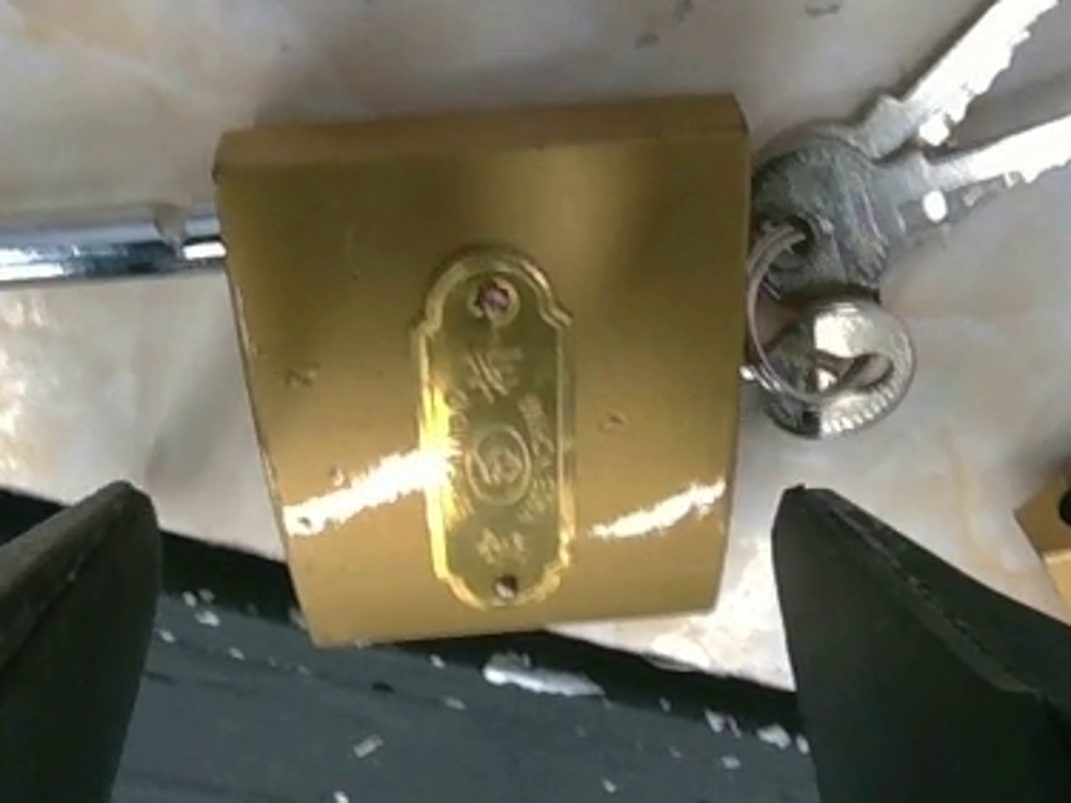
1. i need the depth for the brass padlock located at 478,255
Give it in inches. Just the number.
4.7
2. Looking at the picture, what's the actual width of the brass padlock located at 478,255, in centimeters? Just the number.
5.0
